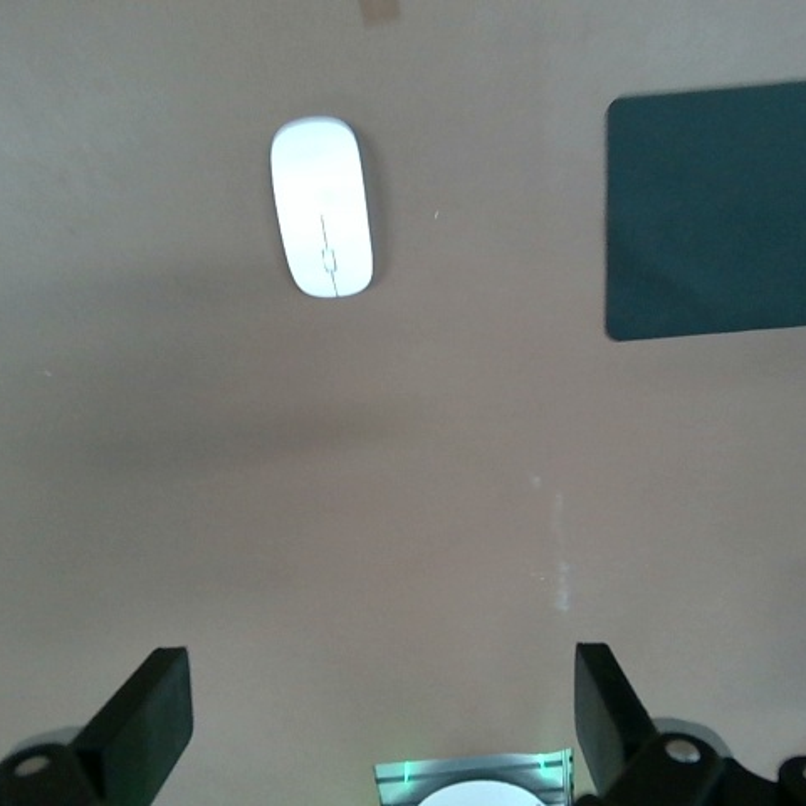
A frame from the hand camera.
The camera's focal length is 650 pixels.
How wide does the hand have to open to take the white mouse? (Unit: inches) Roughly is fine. 2 in
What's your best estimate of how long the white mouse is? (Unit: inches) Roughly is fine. 4 in
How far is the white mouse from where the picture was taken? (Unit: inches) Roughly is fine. 17 in
